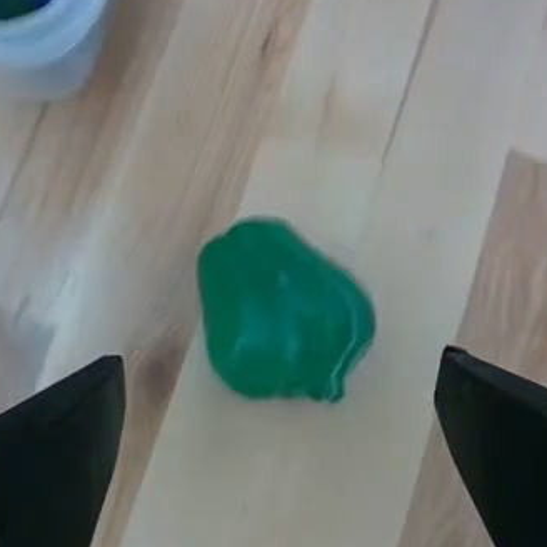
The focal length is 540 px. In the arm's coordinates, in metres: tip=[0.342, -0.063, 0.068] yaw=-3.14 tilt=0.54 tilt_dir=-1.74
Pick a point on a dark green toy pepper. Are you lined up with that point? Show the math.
Dark green toy pepper: pixel (286, 307)
Going straight down, the gripper lands at: (250, 378)
Error right in the picture ≈ 0.009 m
Error up in the picture ≈ 0.018 m
Picture right, in the arm's axes = (cos(yaw), sin(yaw)) = (cos(-3.14), sin(-3.14)) = (-1.000, -0.002)
Picture up, in the arm's axes = (-sin(yaw), cos(yaw)) = (0.002, -1.000)
Move = error right * picture right + error up * picture up = 0.009 * (-1.000, -0.002) + 0.018 * (0.002, -1.000) = (-0.009, -0.018) m
Target = tip + move = (0.342, -0.063) + (-0.009, -0.018) = (0.333, -0.081) m
Length of the move = sqrt((-0.009)^2 + (-0.018)^2) = 0.02012 m
Lined up (within 0.02 m)? 0.02012 >= 0.02, so no
